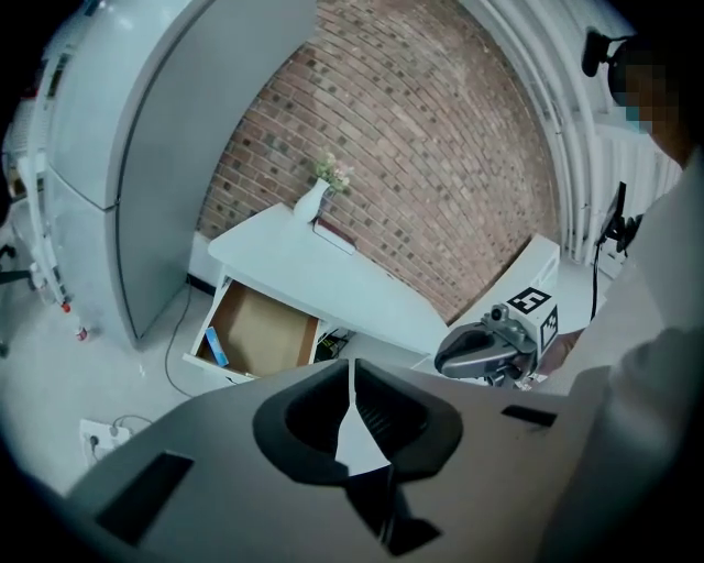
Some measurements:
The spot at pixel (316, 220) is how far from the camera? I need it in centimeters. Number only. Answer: 79.0
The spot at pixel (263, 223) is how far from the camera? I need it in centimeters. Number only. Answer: 49.7
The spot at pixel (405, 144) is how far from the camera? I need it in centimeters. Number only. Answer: 73.2
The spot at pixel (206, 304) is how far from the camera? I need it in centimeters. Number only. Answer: 88.7
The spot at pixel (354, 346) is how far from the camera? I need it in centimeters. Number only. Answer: 125.9
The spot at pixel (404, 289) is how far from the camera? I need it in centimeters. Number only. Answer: 112.2
